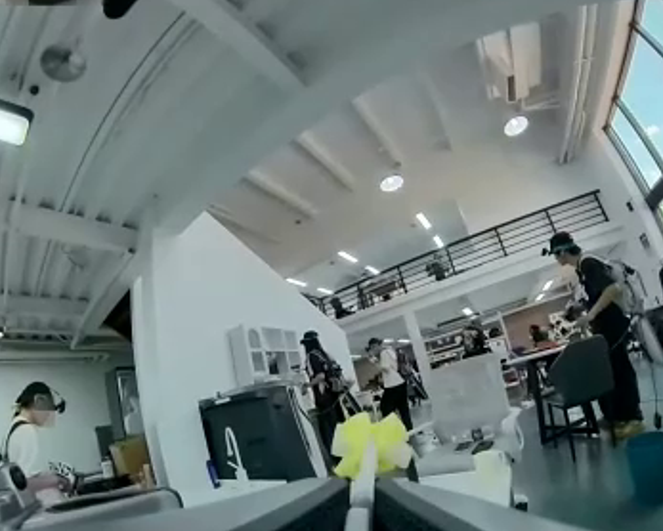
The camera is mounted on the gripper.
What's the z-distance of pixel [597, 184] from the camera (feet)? Looks like 15.5 ft.
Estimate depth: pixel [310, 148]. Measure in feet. Close to 21.1 ft.
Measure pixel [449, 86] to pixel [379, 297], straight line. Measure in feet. I'd say 16.4 ft.
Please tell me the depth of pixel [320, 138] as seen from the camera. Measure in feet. Its depth is about 21.1 ft.
